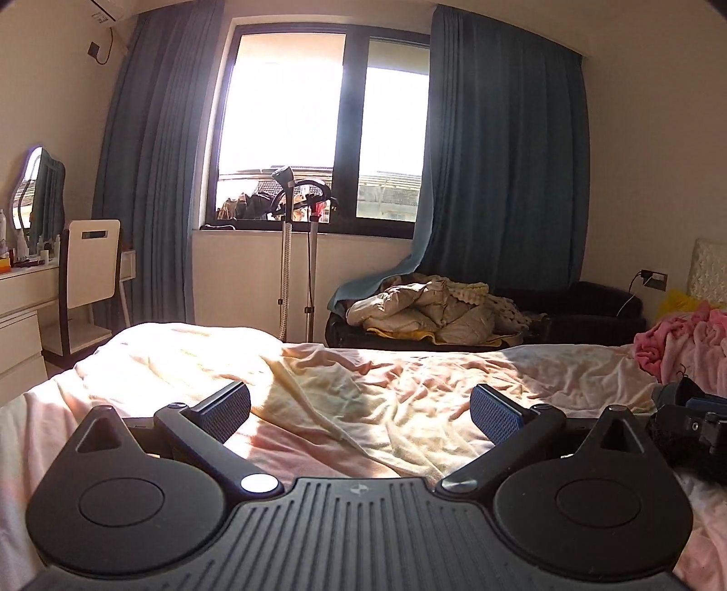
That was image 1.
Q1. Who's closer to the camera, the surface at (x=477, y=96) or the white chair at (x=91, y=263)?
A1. the white chair at (x=91, y=263)

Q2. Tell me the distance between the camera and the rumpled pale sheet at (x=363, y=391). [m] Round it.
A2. roughly 0.6m

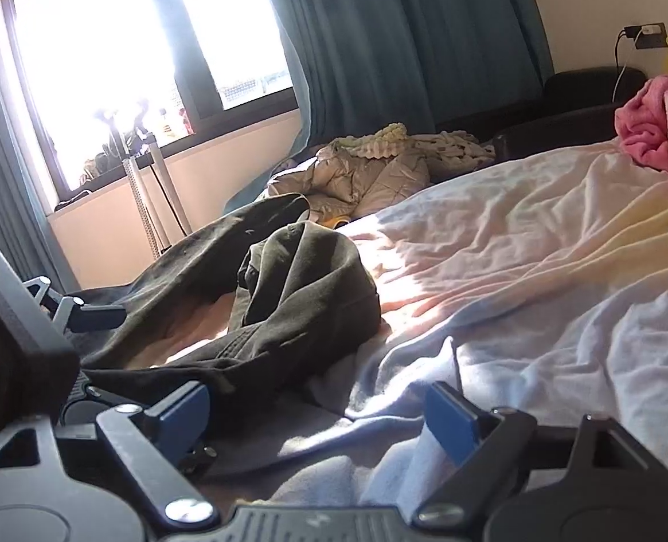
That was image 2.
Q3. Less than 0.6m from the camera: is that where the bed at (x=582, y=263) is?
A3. yes

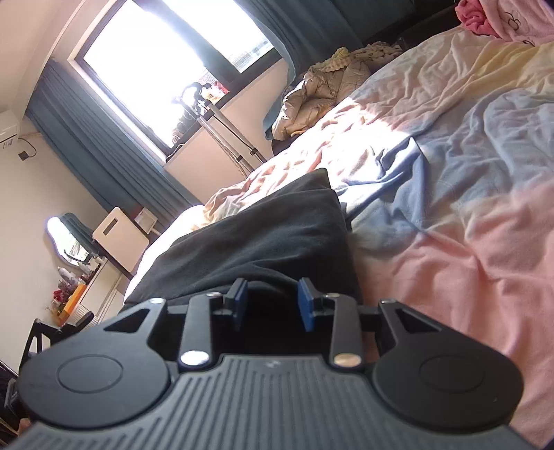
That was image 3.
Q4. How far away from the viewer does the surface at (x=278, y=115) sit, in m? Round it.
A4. roughly 1.3m

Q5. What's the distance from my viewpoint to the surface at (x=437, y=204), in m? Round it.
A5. roughly 0.2m

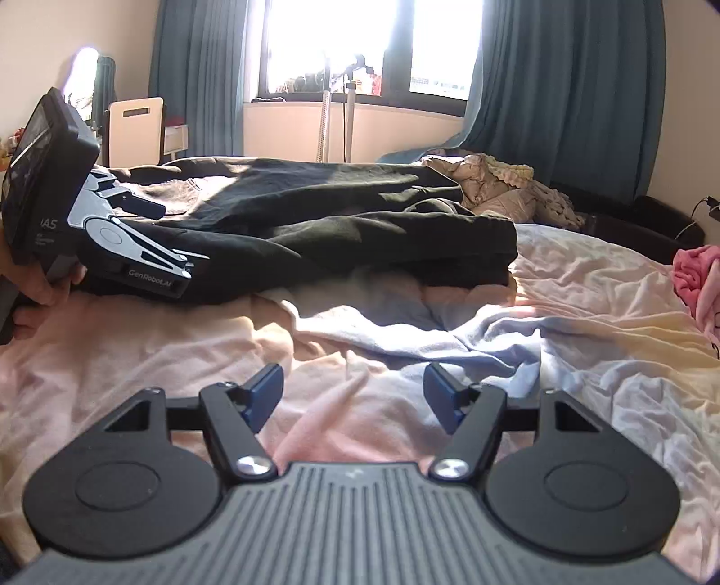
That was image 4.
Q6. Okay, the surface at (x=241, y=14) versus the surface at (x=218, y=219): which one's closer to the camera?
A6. the surface at (x=218, y=219)

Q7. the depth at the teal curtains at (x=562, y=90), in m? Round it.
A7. roughly 1.2m

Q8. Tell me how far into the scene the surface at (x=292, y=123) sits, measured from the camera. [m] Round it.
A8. roughly 1.7m

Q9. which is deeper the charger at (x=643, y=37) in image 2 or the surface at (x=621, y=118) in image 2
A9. the charger at (x=643, y=37) in image 2

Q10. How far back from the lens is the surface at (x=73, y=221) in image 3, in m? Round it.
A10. roughly 1.6m

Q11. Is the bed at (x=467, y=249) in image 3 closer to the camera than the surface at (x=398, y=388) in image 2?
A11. yes

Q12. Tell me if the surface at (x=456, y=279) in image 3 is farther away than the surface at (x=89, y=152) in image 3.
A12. no

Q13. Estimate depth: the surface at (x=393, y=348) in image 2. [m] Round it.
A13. roughly 0.3m

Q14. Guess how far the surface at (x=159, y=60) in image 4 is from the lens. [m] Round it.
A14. roughly 1.5m

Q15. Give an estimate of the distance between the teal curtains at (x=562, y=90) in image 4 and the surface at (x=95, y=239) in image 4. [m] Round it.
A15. roughly 1.9m

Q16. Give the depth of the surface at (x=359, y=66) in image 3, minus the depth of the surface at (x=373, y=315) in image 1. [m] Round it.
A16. -0.3m

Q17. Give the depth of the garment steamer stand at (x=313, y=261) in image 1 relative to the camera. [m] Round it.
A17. roughly 1.5m

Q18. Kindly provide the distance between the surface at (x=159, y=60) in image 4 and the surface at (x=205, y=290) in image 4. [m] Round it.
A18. roughly 2.2m

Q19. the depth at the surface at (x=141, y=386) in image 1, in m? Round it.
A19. roughly 0.4m

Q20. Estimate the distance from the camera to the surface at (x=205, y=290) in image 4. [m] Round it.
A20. roughly 0.3m

